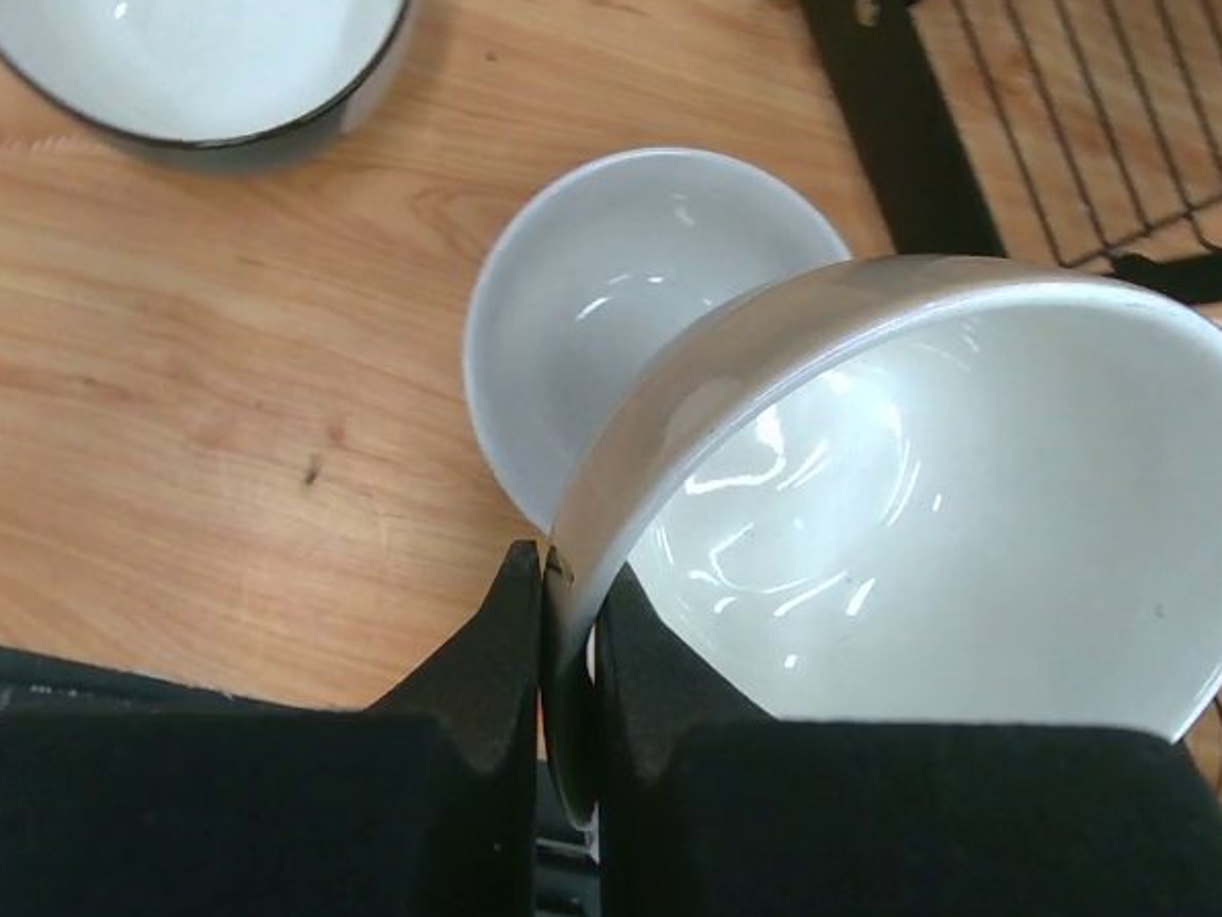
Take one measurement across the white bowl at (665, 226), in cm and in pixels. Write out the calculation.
Physical size ≈ 10.3 cm
Opposite edges: (474, 423), (753, 169)
Apparent size = √((753 − 474)² + (423 − 169)²) = 377 px
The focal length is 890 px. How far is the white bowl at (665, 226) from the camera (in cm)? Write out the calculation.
Depth = focal length × physical size ÷ apparent size = 890 × 10.3 ÷ 377 = 24.3 cm
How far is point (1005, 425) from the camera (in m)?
0.159
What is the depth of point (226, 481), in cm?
27.9
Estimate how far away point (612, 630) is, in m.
0.103
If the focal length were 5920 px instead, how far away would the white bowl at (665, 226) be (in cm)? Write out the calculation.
Depth = focal length × physical size ÷ apparent size = 5920 × 10.3 ÷ 377 = 161.7 cm
